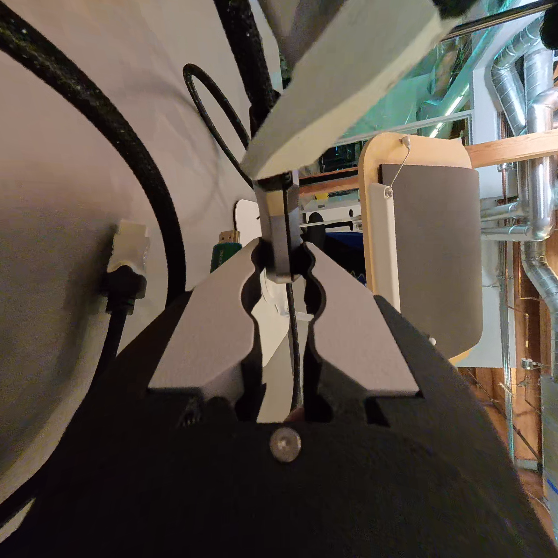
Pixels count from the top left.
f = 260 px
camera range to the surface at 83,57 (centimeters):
14.4
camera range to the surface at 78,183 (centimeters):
13.8
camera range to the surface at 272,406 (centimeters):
38.6
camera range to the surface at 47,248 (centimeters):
12.4
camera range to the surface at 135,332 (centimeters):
16.8
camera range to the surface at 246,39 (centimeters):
6.6
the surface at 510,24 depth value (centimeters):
241.6
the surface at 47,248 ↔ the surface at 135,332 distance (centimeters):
6.9
